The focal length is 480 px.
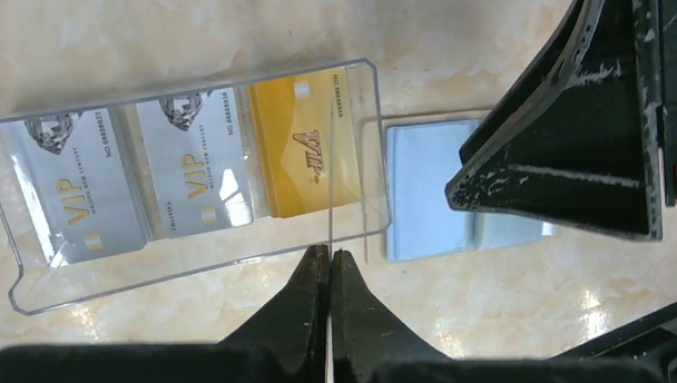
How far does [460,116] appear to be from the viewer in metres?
0.330

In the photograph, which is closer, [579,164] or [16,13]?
[579,164]

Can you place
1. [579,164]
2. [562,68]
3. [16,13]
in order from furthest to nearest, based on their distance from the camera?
[16,13] → [579,164] → [562,68]

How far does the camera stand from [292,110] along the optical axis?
28.2cm

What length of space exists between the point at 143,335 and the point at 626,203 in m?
0.287

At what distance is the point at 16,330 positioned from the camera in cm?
29.0

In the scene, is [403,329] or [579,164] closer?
[403,329]

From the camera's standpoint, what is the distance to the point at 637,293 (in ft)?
1.394

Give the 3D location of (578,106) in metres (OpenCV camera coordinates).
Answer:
(0.078, -0.028, 0.158)

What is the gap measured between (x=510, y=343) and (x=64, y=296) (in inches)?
13.29

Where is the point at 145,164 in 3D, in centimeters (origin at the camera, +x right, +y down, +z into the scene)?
(-11.3, -1.6, 28.0)

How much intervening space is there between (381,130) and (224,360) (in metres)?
0.292

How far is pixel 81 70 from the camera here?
0.262 metres

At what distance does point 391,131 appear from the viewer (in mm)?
312

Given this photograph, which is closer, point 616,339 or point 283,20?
point 283,20

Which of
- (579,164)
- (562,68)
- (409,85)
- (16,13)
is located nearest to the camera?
(562,68)

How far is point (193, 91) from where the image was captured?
10.87 inches

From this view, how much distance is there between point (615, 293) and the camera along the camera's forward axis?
41.7 centimetres

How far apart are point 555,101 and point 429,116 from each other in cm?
16.5

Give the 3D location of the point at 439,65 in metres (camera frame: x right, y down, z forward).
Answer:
(0.066, -0.083, 0.318)

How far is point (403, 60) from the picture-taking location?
1.021 ft

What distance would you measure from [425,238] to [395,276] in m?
0.037

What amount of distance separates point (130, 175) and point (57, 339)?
0.394 feet
